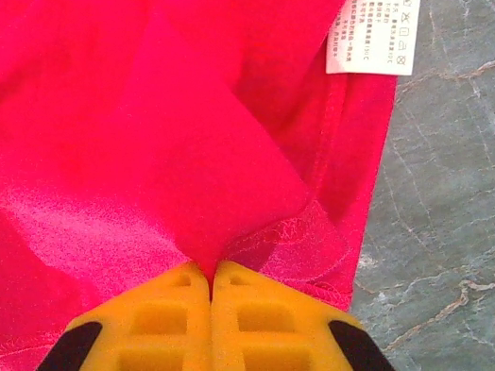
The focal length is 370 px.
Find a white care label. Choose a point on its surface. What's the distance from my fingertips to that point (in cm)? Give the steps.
Where the fingertips would meet: at (214, 280), depth ≈ 9.3 cm
White care label: at (373, 32), depth ≈ 13.5 cm
Ahead = object depth − fingertip depth = 13.5 − 9.3 = 4.2 cm
Right of the fingertips ≈ 5.9 cm
Down from the fingertips ≈ -7.5 cm
Straight-line distance = √(ahead² + right² + down²) = √(4.2² + 5.9² + (-7.5)²) = 10.4 cm
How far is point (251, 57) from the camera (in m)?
0.136
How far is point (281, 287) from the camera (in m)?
0.076
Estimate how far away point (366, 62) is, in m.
0.137
